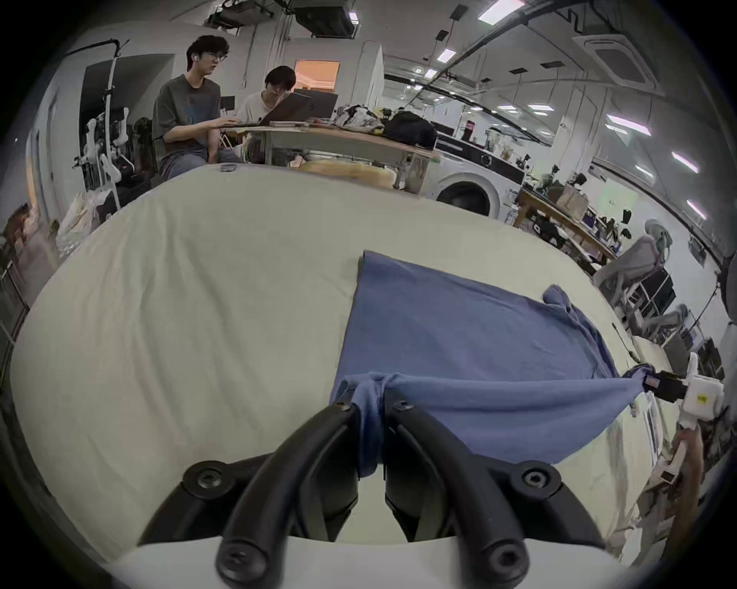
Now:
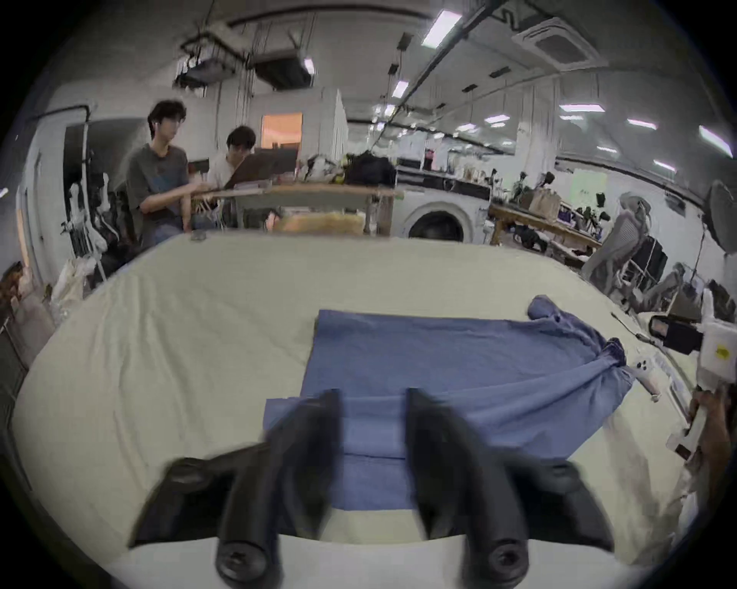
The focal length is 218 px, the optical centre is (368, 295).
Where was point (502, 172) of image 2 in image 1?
[535, 160]
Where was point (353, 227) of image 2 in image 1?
[380, 180]
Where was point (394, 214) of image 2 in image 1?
[427, 175]
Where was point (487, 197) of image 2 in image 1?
[520, 181]
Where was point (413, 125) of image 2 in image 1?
[453, 93]
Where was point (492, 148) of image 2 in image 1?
[529, 134]
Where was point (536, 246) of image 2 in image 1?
[552, 240]
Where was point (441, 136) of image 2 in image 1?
[479, 109]
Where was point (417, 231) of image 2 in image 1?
[445, 196]
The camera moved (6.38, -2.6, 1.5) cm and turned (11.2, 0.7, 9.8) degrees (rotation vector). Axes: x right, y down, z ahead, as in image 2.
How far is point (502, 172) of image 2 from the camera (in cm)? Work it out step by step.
Match in image 1: (535, 160)
Lens distortion: too large to triangulate
Depth ≈ 525.7 cm
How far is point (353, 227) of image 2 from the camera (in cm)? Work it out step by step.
Match in image 1: (380, 180)
Lens distortion: too large to triangulate
Depth ≈ 138.0 cm
